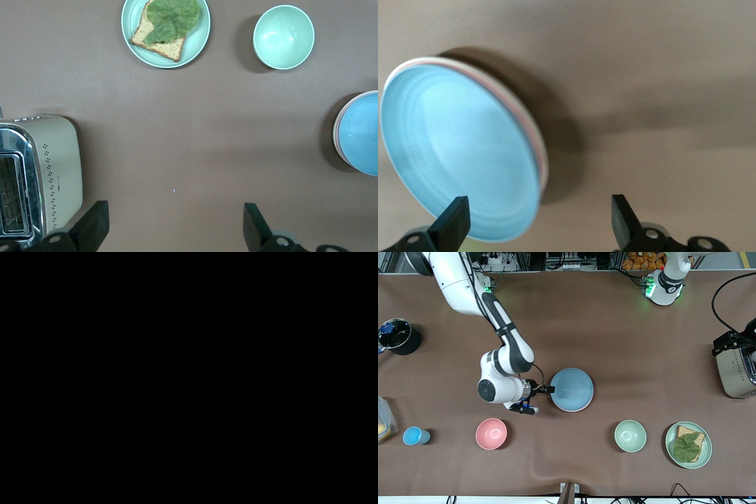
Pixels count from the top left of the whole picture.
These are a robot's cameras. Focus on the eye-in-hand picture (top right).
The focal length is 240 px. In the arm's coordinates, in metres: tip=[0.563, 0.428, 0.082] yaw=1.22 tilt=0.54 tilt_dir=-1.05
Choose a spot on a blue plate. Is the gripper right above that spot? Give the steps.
Blue plate: pixel (456, 147)
Going straight down, the gripper lands at: (575, 134)
Error right in the image ≈ -0.133 m
Error up in the image ≈ -0.038 m
Image right, in the arm's axes = (cos(yaw), sin(yaw)) = (cos(1.22), sin(1.22)) = (0.344, 0.939)
Image up, in the arm's axes = (-sin(yaw), cos(yaw)) = (-0.939, 0.344)
Move = error right × image right + error up × image up = -0.133 × (0.344, 0.939) + (-0.038) × (-0.939, 0.344) = (-0.010, -0.138) m
New position = tip + move = (0.563, 0.428) + (-0.010, -0.138) = (0.553, 0.290) m
Distance to move = √((-0.010)² + (-0.138)²) = 0.138 m
Lined up (within 0.02 m)? 0.138 ≥ 0.02, so no
